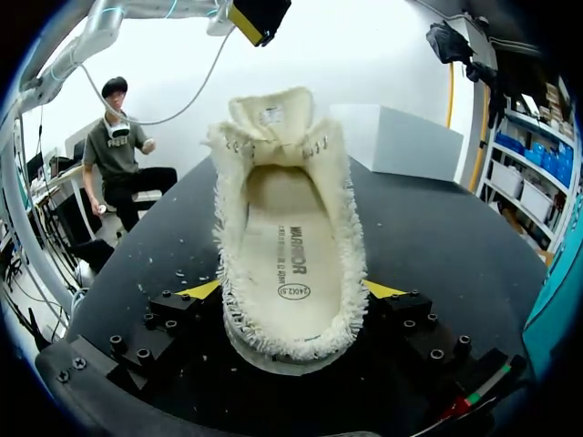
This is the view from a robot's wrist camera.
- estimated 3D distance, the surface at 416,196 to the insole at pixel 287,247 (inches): 10.7
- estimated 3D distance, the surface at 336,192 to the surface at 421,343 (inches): 3.5
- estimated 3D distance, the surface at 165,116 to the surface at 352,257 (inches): 69.4
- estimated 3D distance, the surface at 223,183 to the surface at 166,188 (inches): 53.3
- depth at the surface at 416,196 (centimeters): 28.2
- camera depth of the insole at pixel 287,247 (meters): 0.129
